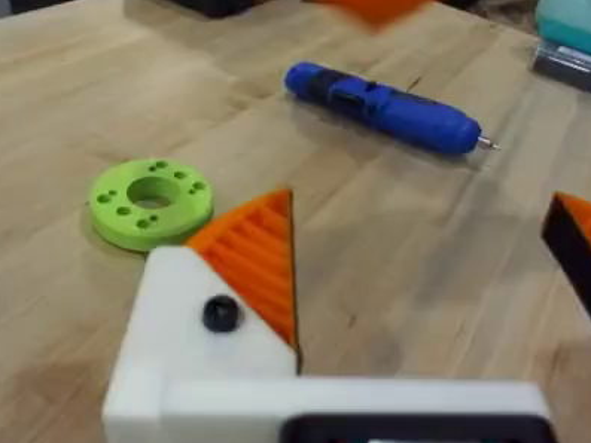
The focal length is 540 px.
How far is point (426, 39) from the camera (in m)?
0.787
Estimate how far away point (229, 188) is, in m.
0.448
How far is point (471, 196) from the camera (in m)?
0.493
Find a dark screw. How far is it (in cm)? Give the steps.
Location: (221, 308)
Edge pixels: (203, 313), (240, 313)
Apparent size = 240 - 203 = 37 px
Actual size ≈ 1.0 cm
Distance from the camera = focal length * actual size / apparent size = 540 * 1.0 / 37 = 14.6 cm
